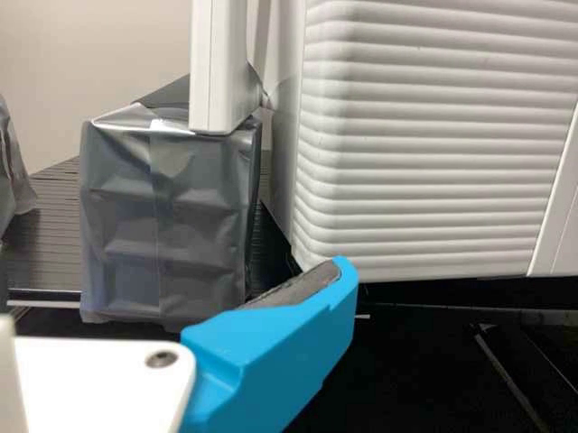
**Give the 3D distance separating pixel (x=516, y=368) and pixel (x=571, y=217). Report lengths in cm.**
19.7 cm.

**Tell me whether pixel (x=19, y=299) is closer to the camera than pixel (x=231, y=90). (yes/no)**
No.

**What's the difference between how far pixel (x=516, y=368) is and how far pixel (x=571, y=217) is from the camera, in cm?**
13.9 cm.

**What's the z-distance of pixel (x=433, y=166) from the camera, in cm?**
18.9 cm.

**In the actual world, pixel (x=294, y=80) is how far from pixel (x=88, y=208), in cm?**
13.0 cm.

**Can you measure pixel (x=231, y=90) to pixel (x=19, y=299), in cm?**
20.4 cm.

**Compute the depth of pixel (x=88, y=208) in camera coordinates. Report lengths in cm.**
20.9 cm.

